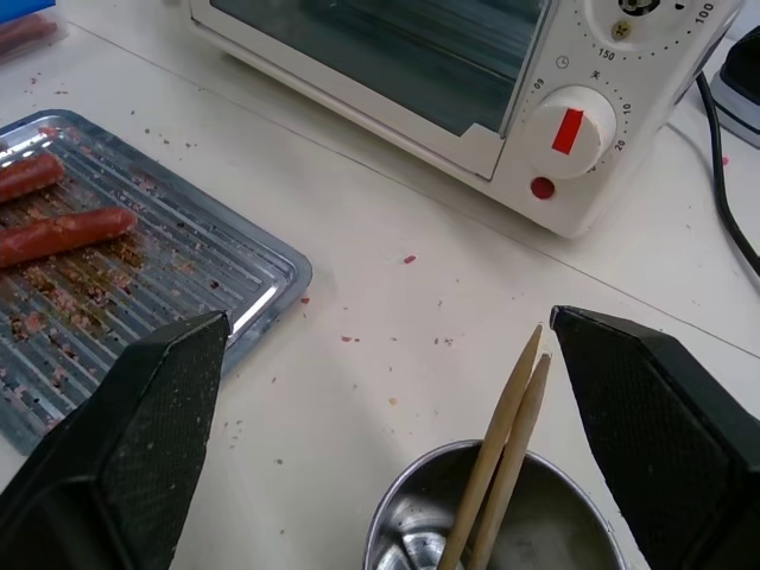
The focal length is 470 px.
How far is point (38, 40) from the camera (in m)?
0.37
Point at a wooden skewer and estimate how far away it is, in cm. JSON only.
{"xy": [505, 412], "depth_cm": 12.4}
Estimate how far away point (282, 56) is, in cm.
31.4
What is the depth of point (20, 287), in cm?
23.1
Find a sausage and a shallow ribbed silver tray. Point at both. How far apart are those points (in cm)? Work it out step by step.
Sausage: pixel (43, 238), depth ≈ 23.3 cm
Shallow ribbed silver tray: pixel (194, 258), depth ≈ 25.3 cm
Gap in the image plane ≈ 6.9 cm
Depth gap = 25.3 - 23.3 = 2.0 cm
Distance = √(gap in the image plane² + depth gap²) = √(6.9² + 2.0²) = 7.2 cm
